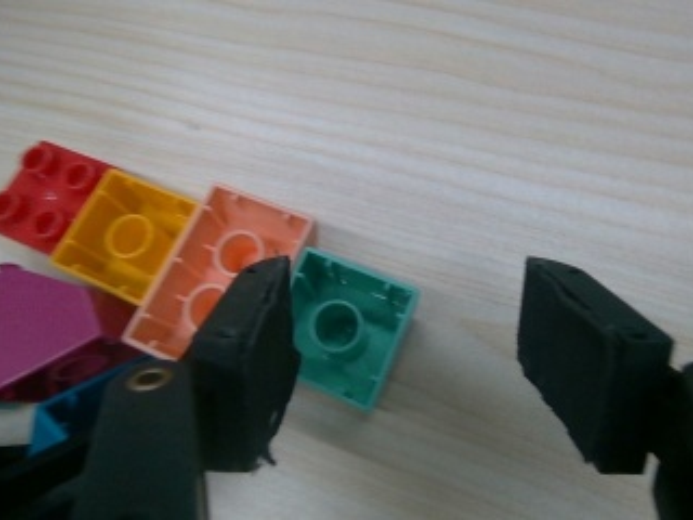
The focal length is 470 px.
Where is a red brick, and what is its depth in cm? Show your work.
Pixel: (42, 196)
Edge pixels: (13, 236), (74, 152)
Size in pixels = sqrt((74 - 13)**2 + (236 - 152)**2) = 104 px
Actual size ~ 3.0 cm
Distance from the camera = focal length * actual size / size in pixels = 470 * 3.0 / 104 = 13.6 cm
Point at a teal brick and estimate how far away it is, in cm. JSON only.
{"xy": [358, 326], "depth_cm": 11.9}
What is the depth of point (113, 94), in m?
0.175
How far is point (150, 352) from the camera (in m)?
0.116
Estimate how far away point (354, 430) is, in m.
0.129
